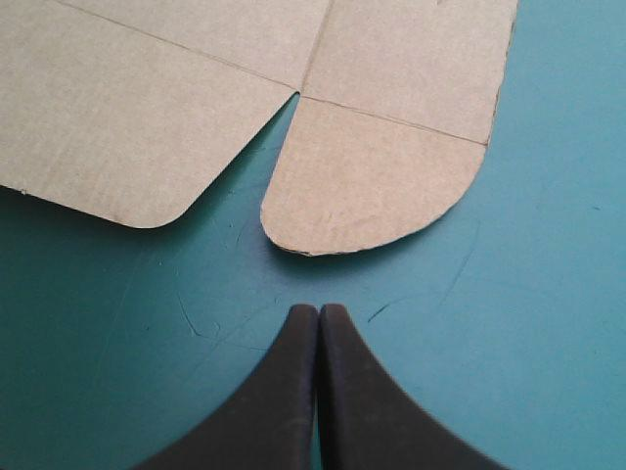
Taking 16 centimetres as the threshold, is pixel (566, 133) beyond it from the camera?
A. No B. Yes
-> B
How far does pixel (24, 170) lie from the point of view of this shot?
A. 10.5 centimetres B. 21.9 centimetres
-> B
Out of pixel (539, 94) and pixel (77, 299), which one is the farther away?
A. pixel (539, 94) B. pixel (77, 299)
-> A
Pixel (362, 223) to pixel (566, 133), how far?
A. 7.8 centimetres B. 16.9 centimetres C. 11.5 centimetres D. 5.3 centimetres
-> C
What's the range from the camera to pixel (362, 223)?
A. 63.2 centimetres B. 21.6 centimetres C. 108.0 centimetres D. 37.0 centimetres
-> B
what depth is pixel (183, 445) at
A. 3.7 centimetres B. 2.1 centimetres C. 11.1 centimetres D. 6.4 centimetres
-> D
